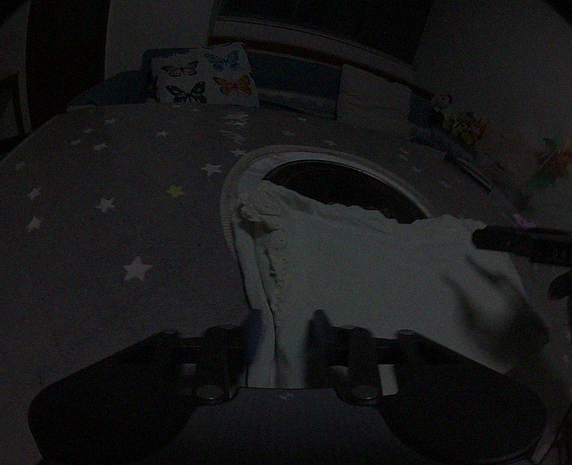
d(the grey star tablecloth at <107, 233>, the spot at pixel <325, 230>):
197 millimetres
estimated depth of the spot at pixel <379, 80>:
1532 millimetres
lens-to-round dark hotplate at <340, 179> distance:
352 millimetres
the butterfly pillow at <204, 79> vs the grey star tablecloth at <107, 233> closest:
The grey star tablecloth
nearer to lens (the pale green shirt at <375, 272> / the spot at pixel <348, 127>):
The pale green shirt at <375, 272>
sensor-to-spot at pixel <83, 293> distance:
149 millimetres
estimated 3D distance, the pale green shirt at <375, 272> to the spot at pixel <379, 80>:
1901 millimetres
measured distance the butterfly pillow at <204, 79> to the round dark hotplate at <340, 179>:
1350 millimetres
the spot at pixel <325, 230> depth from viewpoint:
236 millimetres
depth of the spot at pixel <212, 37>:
1534 millimetres
